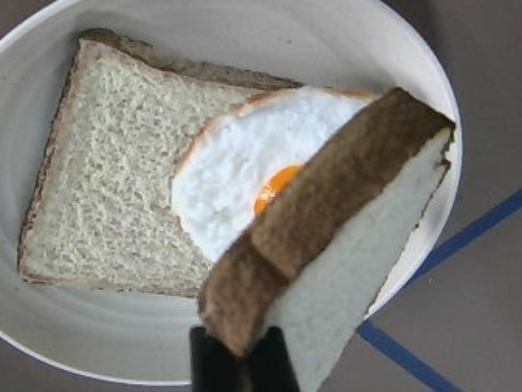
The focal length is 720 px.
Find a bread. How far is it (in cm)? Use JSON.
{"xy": [309, 265], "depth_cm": 14.7}
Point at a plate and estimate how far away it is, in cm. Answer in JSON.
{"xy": [298, 24], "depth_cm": 25.0}
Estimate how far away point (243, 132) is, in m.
0.253
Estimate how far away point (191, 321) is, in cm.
32.7
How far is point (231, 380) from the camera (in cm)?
13.3
